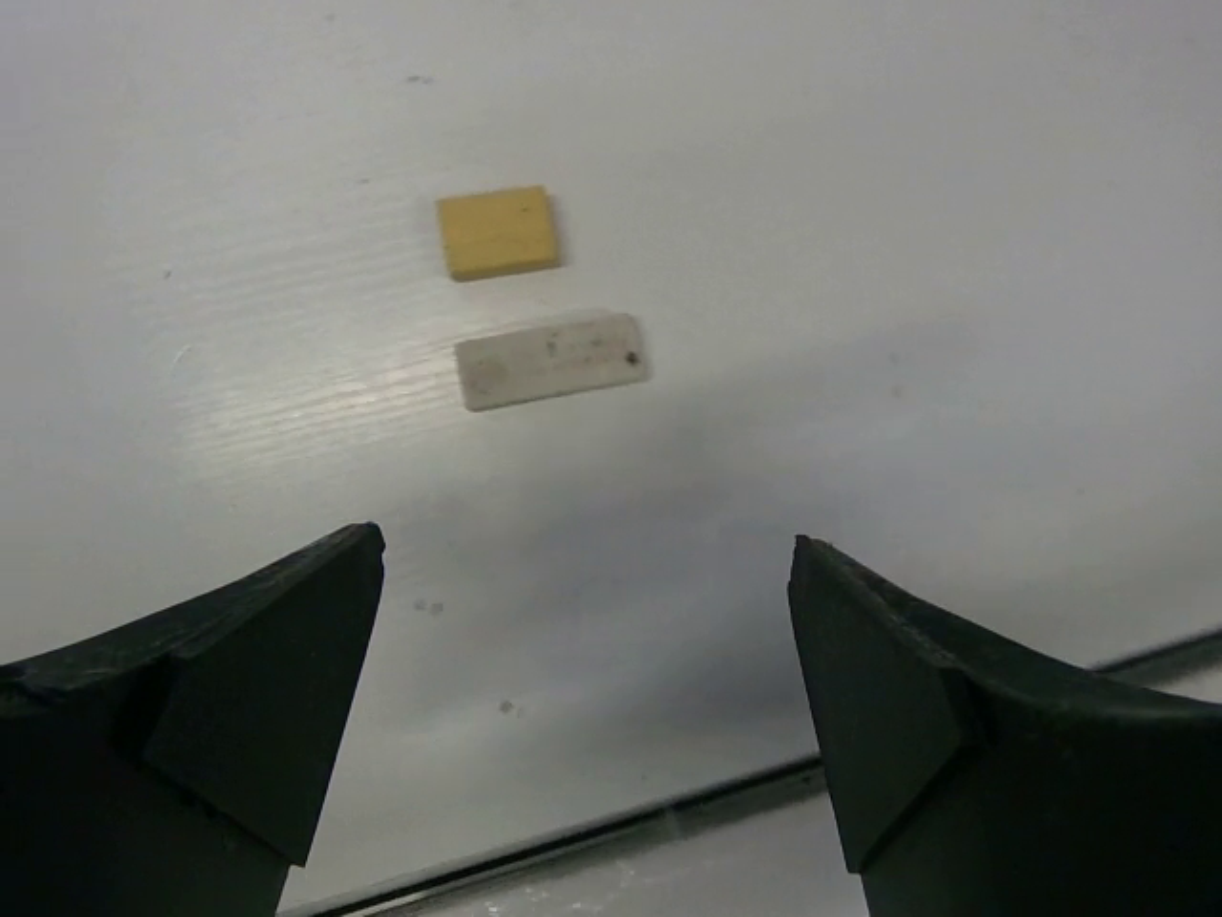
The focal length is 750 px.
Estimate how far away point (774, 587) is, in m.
0.243
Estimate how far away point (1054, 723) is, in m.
0.058
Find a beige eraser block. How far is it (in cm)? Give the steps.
Pixel: (499, 234)
Opposite edges: (444, 241), (553, 224)
Size in the image = √((553 - 444)² + (241 - 224)²) = 110 px
Actual size ≈ 3.2 cm
Distance from the camera = focal length · actual size / size in the image = 750 · 3.2 / 110 = 21.8 cm
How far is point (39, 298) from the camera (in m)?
0.217
